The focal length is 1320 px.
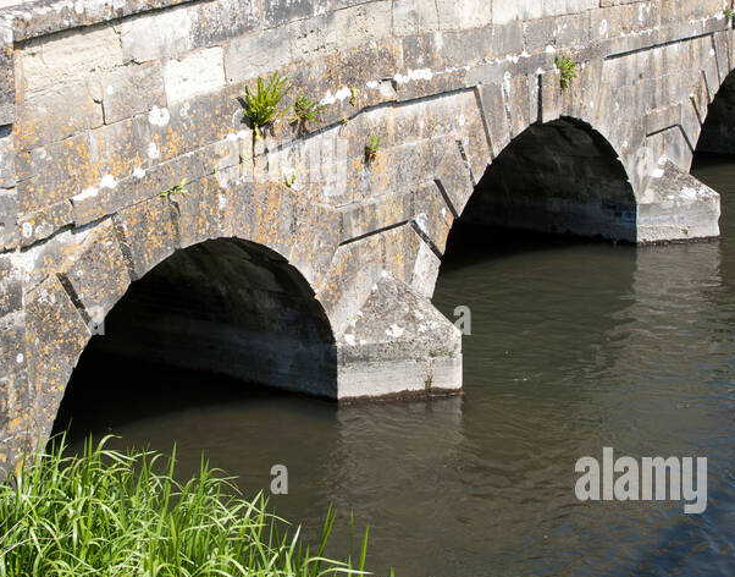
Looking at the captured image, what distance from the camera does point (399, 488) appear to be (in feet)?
25.7

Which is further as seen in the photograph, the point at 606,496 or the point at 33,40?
the point at 606,496

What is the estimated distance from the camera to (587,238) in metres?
13.4

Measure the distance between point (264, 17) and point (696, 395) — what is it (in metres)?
4.11

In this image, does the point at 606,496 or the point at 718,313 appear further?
the point at 718,313

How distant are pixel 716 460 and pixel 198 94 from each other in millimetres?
3912

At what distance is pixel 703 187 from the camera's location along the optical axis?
44.2 feet

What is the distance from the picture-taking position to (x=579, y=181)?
1324cm

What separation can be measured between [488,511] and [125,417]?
2598 millimetres

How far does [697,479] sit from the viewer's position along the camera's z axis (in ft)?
26.5

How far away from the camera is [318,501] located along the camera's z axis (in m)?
7.64

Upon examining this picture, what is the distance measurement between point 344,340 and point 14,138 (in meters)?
3.52

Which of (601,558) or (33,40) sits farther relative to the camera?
(601,558)

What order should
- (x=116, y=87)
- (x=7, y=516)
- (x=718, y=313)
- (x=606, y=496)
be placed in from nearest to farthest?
1. (x=7, y=516)
2. (x=116, y=87)
3. (x=606, y=496)
4. (x=718, y=313)

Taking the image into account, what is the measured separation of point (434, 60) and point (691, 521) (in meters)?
3.63

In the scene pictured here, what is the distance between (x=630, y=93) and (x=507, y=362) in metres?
3.63

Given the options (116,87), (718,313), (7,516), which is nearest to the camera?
(7,516)

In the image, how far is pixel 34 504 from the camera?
5.55m

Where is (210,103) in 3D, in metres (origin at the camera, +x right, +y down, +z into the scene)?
(-0.87, -1.02, 7.22)

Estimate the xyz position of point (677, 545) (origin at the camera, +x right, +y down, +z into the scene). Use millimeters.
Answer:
(1655, 1376, 7303)

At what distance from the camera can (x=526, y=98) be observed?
1060 centimetres

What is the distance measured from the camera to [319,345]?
8936mm

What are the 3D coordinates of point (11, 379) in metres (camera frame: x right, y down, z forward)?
(-1.60, 0.41, 5.88)
